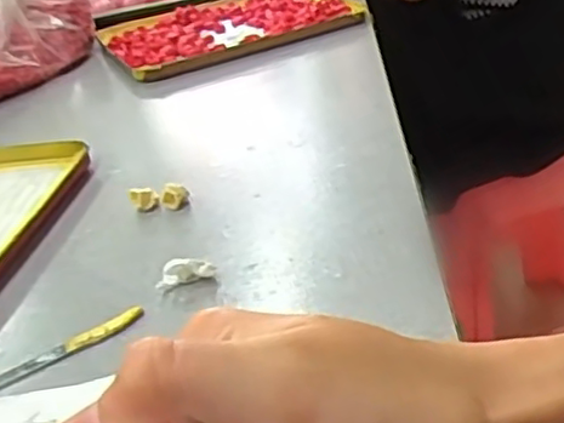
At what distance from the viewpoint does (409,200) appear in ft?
1.371

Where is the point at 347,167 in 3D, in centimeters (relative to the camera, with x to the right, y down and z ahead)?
(4.1, -2.7, 46.8)

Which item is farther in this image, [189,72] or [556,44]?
[556,44]

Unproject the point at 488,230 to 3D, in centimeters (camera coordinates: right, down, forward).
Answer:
(30.3, 2.9, 107.5)

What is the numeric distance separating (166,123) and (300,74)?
128mm

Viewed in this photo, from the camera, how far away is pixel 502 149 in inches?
40.34

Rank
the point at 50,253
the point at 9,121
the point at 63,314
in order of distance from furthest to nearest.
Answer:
1. the point at 9,121
2. the point at 50,253
3. the point at 63,314

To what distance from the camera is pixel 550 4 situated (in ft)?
3.134

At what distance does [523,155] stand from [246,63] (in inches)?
19.81

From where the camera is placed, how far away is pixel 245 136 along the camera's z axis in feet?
1.754

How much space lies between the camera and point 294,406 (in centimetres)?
15.7

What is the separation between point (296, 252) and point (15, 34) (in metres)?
0.468

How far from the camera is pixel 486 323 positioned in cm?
115.1

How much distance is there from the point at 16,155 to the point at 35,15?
0.910 feet

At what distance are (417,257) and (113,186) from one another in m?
0.228

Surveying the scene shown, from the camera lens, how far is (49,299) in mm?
393

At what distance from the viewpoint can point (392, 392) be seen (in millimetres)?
161

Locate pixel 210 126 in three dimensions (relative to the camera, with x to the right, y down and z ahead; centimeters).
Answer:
(-5.3, -6.4, 57.3)

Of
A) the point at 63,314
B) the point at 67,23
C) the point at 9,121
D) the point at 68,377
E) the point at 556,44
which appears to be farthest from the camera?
the point at 556,44

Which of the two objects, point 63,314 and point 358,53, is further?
point 358,53

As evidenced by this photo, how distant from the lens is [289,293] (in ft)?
1.182

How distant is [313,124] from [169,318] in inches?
8.73

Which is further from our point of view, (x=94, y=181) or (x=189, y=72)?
(x=189, y=72)
